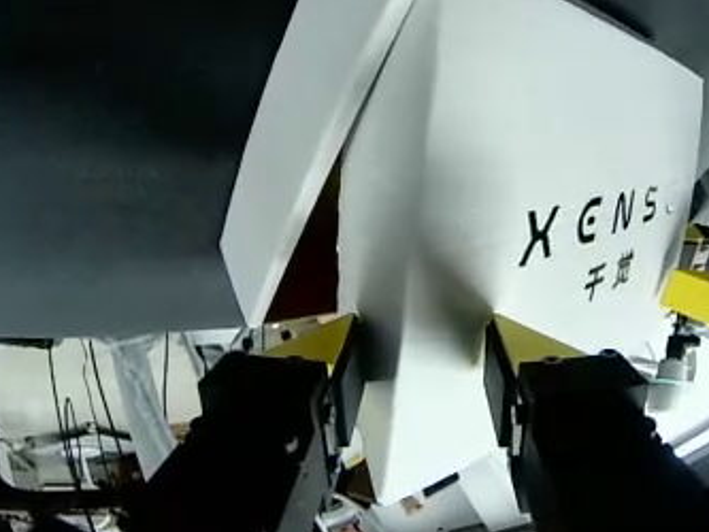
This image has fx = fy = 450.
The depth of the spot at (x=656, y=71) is 13.2 centimeters.
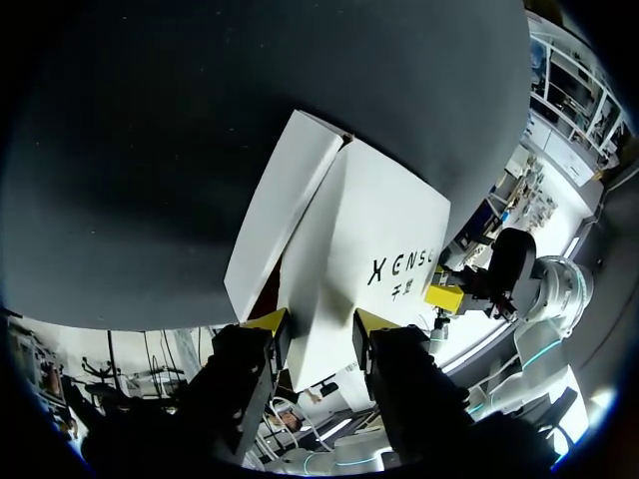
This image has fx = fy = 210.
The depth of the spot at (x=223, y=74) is 6.4 centimeters.
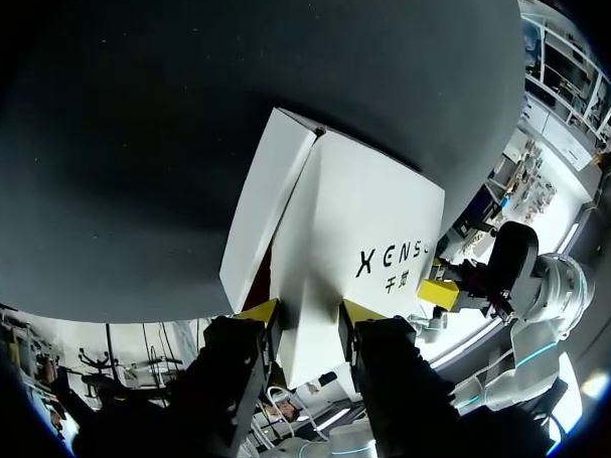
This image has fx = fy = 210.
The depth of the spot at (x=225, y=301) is 21.0 centimeters.
